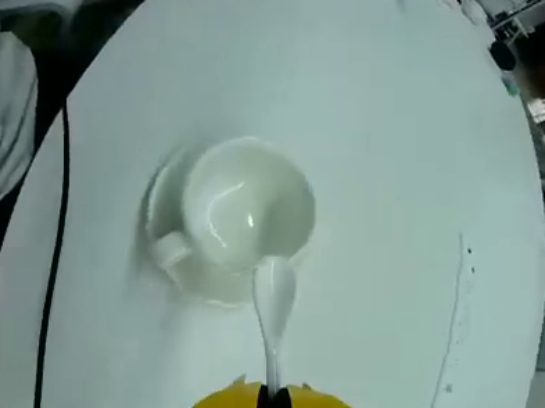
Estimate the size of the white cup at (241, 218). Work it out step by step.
True span ≈ 9.2 cm
Opposite edges: (181, 190), (302, 247)
Span in pixels = sqrt((302 - 181)^2 + (247 - 190)^2) = 134 px
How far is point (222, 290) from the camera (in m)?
0.235
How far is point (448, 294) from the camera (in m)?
0.375
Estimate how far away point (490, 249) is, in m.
0.444
